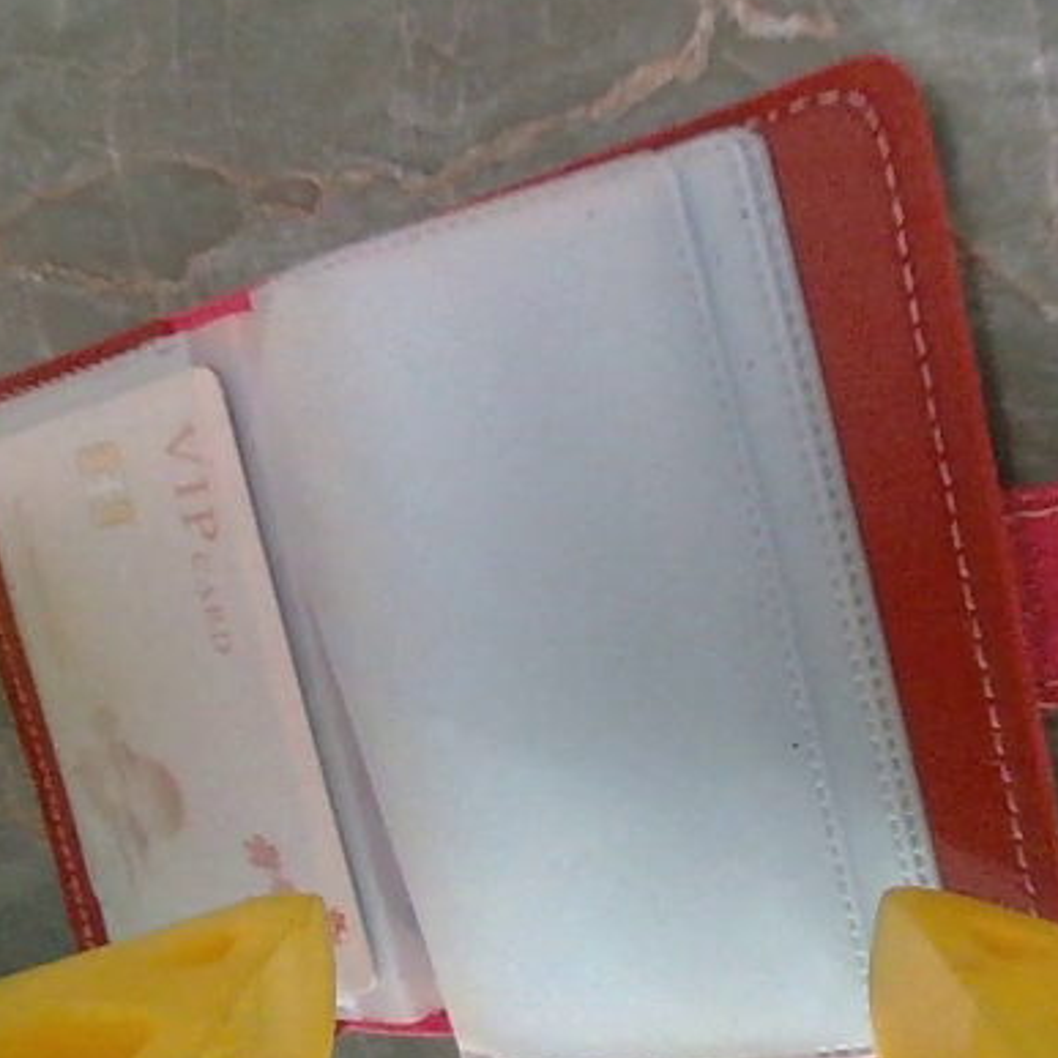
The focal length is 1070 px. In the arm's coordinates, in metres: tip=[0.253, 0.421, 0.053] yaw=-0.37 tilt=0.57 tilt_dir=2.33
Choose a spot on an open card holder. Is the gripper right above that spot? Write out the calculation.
Open card holder: pixel (531, 657)
Spot straight below the gripper: (703, 836)
Error right in the image: about -0.019 m
Error up in the image: about 0.017 m
Image right, in the arm's axes = (cos(yaw), sin(yaw)) = (cos(-0.37), sin(-0.37)) = (0.932, -0.362)
Image up, in the arm's axes = (-sin(yaw), cos(yaw)) = (0.362, 0.932)
Move = error right * image right + error up * image up = -0.019 * (0.932, -0.362) + 0.017 * (0.362, 0.932) = (-0.012, 0.023) m
Goal = tip + move = (0.253, 0.421) + (-0.012, 0.023) = (0.241, 0.444) m
Length of the move = sqrt((-0.012)^2 + 0.023^2) = 0.026 m
Lined up (within 0.02 m)? 0.026 >= 0.02, so no
